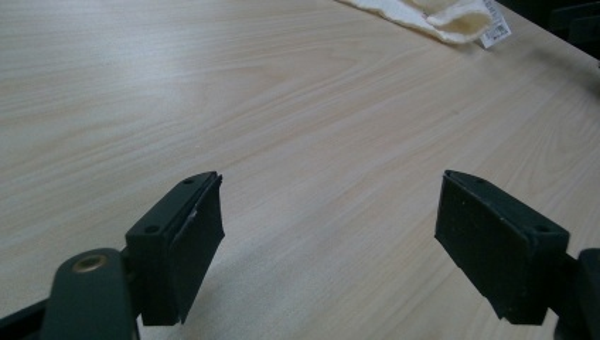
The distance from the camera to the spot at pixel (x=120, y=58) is 19.3 cm.
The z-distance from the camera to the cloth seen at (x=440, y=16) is 35.9 cm.
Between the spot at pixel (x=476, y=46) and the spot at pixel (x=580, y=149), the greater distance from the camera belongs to the spot at pixel (x=476, y=46).
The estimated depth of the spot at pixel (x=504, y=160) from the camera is 23.1 cm.
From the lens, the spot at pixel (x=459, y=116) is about 25.4 cm away.
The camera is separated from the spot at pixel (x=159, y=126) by 16.8 cm.
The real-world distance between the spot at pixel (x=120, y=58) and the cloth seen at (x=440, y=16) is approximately 34.3 cm.
